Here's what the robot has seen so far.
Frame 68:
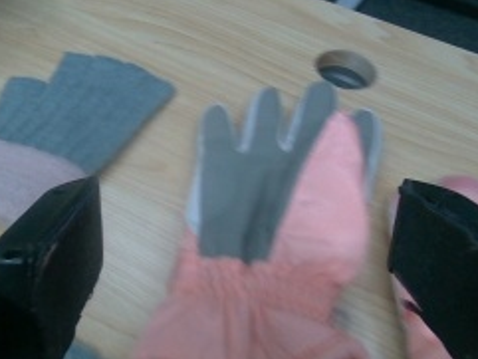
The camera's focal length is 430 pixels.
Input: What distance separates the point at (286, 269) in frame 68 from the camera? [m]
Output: 0.198 meters
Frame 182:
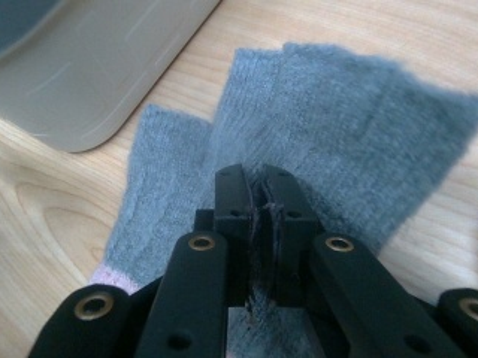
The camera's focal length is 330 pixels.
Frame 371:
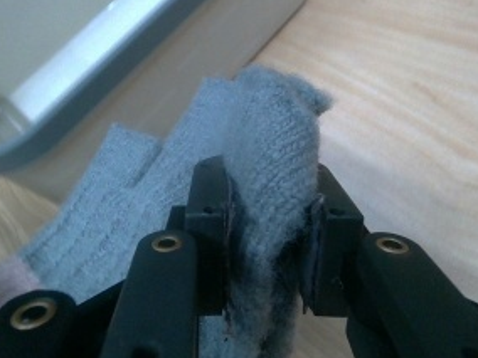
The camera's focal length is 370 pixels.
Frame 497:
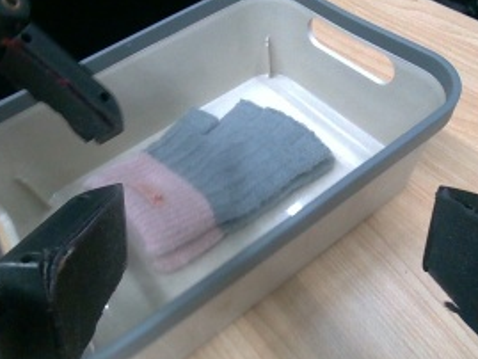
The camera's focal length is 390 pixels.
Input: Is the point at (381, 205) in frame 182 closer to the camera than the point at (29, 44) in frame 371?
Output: yes
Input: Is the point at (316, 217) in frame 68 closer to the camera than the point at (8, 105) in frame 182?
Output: no
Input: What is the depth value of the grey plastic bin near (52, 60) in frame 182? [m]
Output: 0.123 meters
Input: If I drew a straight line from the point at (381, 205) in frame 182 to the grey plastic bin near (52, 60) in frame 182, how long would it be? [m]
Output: 0.131 meters
